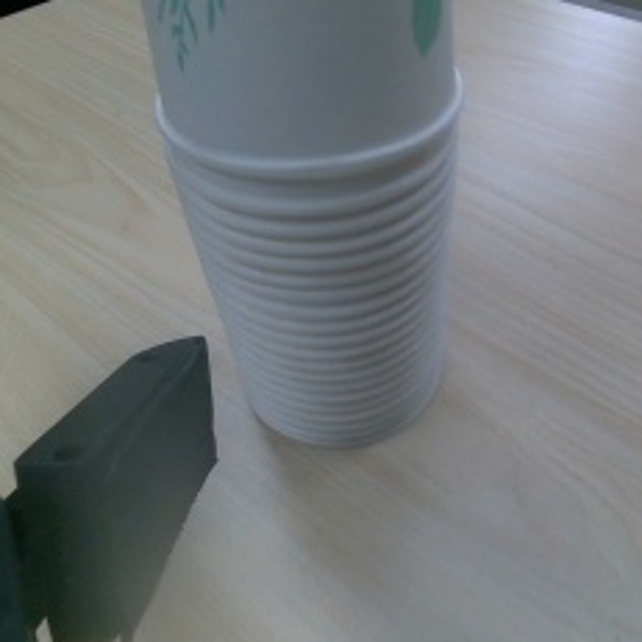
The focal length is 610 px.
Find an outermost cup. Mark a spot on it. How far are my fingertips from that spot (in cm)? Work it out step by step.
Where the fingertips would meet: at (435, 368), depth ≈ 11.2 cm
Outermost cup: at (298, 54), depth ≈ 10.9 cm
Ahead = object depth - fingertip depth = 10.9 - 11.2 = -0.3 cm
Right of the fingertips ≈ -2.5 cm
Down from the fingertips ≈ -5.7 cm
Straight-line distance = √(ahead² + right² + down²) = √((-0.3)² + (-2.5)² + (-5.7)²) = 6.2 cm
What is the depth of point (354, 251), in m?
0.139
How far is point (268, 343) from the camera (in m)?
0.166
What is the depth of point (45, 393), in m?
0.221
